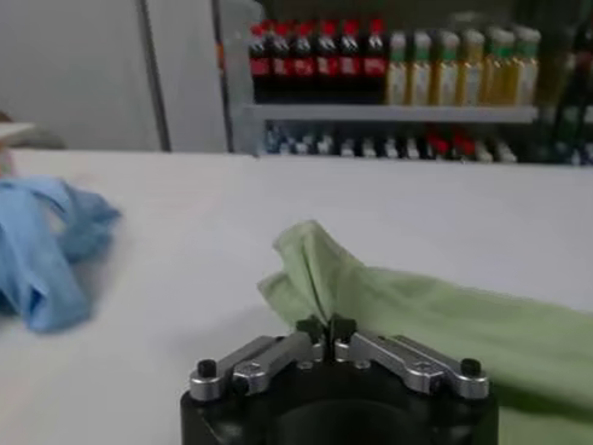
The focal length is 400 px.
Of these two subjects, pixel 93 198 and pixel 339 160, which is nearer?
pixel 93 198

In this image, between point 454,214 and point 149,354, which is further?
point 454,214

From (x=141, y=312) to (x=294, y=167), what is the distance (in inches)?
13.02

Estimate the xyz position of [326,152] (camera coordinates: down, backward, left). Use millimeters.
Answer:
(-226, -1304, -99)

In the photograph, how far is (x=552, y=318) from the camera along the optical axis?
0.279 metres

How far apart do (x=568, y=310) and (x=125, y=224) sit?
43.1 cm

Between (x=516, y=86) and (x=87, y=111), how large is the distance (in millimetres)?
2004

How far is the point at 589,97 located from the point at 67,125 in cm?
232.4

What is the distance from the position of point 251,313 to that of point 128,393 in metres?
0.101

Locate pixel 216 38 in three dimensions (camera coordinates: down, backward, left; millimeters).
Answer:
(-525, -1144, 227)

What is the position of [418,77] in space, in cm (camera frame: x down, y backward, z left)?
(-42.5, -117.6, -36.1)

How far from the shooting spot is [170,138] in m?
2.111

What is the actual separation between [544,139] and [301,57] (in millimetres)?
739

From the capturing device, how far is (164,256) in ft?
1.279

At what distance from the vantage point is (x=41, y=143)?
225.8cm

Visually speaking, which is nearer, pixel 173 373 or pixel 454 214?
pixel 173 373

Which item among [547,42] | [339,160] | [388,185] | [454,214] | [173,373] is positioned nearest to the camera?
[173,373]

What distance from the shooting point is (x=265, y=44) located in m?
1.231

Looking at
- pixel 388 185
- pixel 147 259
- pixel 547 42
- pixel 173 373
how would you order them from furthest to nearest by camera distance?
pixel 547 42, pixel 388 185, pixel 147 259, pixel 173 373

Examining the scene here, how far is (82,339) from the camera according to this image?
0.293 metres

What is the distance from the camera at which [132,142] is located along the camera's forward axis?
2155mm

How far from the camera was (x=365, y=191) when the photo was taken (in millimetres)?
501

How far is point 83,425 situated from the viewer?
0.231 metres
